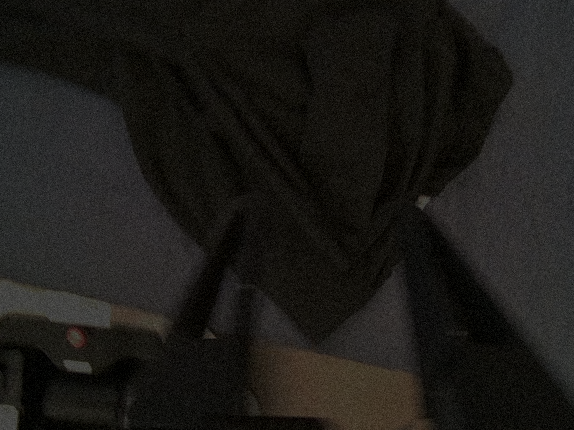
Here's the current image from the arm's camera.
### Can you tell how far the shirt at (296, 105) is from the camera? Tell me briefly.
Approximately 300 mm.

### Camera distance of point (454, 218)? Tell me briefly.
About 318 mm.

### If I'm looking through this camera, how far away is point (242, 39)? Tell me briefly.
295 mm, roughly.

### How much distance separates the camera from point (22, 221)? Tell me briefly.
The camera is 301 mm from point (22, 221).

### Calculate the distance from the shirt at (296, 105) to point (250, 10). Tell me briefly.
~70 mm

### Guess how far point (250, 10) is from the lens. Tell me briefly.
289 mm, roughly.

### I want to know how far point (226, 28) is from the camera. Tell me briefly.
291 mm from the camera.

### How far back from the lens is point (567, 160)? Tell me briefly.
The depth is 314 mm.

